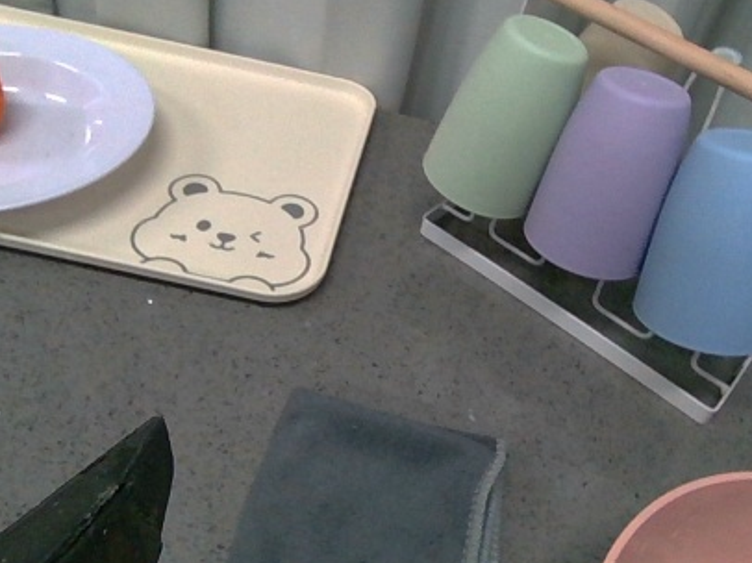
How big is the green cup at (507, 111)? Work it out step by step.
Physical size ≈ 12.1 cm
Endpoints: (464, 208), (549, 21)
Size in pixels = √((549 − 464)² + (208 − 21)²) = 205 px
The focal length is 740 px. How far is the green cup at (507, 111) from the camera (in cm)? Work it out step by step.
Depth = focal length × physical size / size in pixels = 740 × 12.1 / 205 = 43.7 cm
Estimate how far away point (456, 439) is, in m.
0.380
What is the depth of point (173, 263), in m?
0.466
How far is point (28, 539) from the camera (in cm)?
7.5
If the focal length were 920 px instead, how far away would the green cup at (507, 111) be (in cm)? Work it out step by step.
Depth = focal length × physical size / size in pixels = 920 × 12.1 / 205 = 54.3 cm
